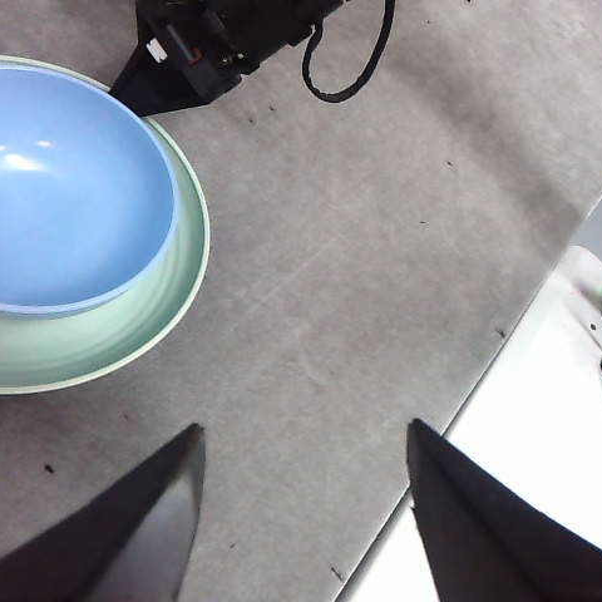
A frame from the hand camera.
**Along the gripper's pointing direction, would the blue bowl at (24, 188) lie beyond a 0.089 meters advance? Return JSON.**
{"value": true}

**Alignment to the blue bowl at (24, 188), two components please: lateral and vertical. [meters] Return JSON. Count right and up as positive.**
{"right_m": -0.148, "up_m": 0.022}

